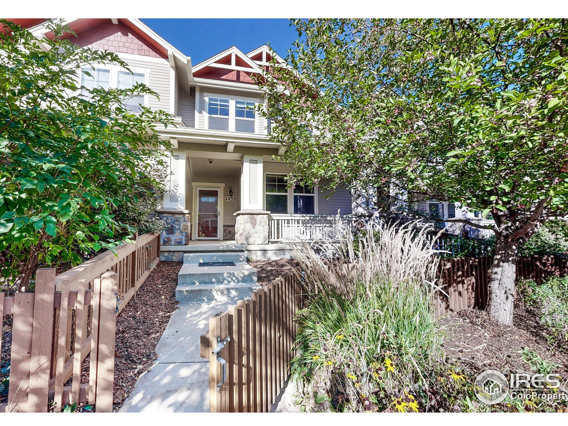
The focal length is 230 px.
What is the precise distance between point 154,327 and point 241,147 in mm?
5408

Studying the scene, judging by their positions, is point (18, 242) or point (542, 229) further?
point (542, 229)

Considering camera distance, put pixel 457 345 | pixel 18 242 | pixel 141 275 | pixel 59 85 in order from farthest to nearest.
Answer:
pixel 141 275, pixel 457 345, pixel 59 85, pixel 18 242

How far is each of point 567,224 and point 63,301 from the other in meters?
7.34

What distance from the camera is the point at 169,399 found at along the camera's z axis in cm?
160

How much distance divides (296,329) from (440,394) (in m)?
1.20

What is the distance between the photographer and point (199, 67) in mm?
7552

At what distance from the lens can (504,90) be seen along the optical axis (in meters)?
2.76

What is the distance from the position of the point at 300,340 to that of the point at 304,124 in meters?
3.37

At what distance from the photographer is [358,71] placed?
3817 mm

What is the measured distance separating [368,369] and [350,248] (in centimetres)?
103

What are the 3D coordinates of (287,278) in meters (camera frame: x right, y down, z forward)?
(0.01, 0.68, 2.43)

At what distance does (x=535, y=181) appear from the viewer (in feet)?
8.04

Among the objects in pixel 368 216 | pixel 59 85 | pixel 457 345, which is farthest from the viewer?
pixel 368 216

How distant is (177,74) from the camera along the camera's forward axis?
23.5 feet

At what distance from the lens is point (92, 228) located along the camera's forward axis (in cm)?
180

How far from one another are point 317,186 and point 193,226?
516 centimetres

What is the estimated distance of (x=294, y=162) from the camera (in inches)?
206

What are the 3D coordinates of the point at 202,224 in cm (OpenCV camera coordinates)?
(-344, 46, 925)

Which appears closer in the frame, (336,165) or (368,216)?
(336,165)

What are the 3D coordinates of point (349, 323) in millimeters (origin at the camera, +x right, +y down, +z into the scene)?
(550, 971, 2099)

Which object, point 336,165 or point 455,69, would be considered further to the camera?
point 336,165

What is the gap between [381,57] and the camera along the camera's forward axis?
408 cm
